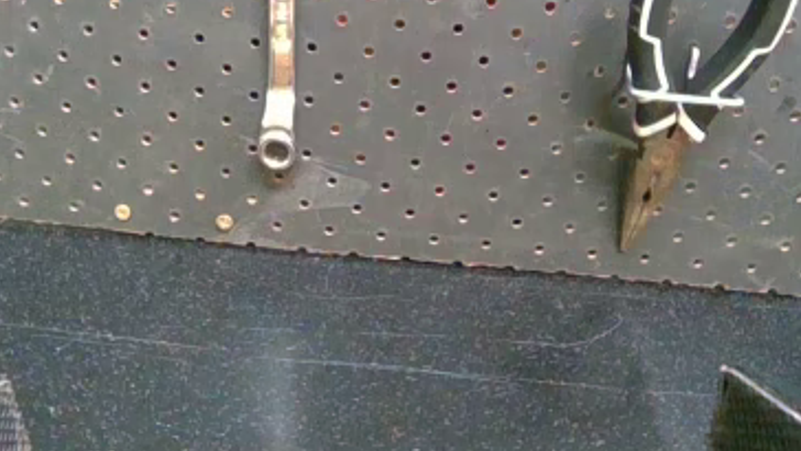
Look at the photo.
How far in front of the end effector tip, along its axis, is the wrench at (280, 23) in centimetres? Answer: 23.6
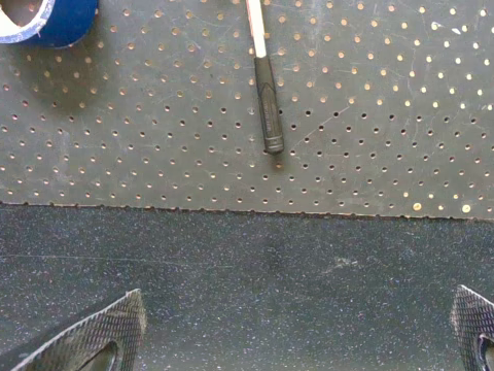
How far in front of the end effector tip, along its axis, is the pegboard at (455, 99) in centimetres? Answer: 23.3
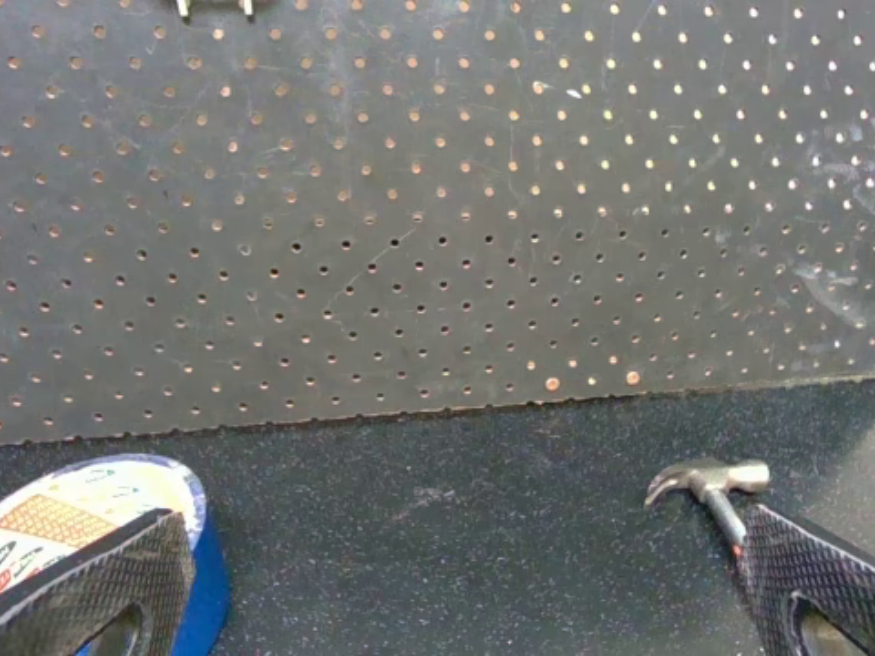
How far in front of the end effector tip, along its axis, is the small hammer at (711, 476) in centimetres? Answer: 15.8
